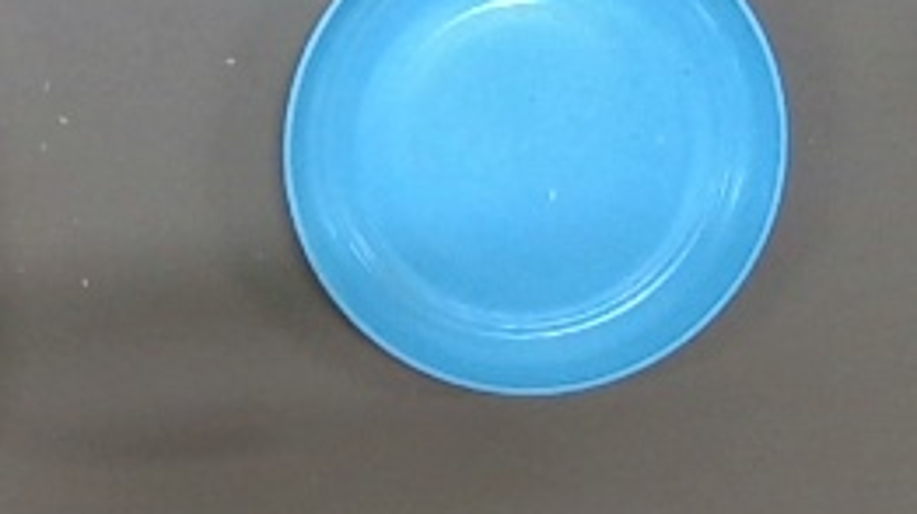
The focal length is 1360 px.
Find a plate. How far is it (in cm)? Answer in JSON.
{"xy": [540, 99], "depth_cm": 54.9}
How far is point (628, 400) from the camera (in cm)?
57.1
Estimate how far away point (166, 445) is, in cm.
57.6
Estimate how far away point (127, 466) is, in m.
0.577
